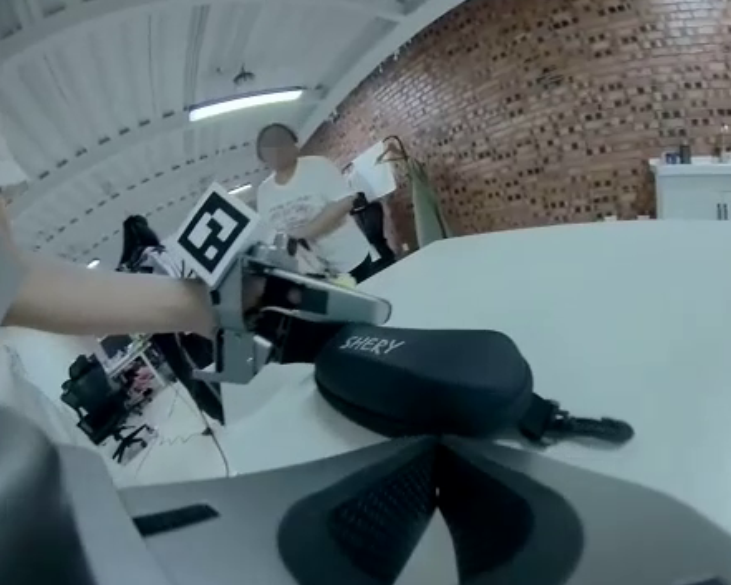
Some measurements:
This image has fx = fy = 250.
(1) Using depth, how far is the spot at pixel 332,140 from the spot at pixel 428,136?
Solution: 1.70 m.
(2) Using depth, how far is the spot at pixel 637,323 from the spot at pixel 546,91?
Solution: 2.09 m.
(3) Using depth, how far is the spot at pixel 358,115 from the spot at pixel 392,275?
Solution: 3.05 m.
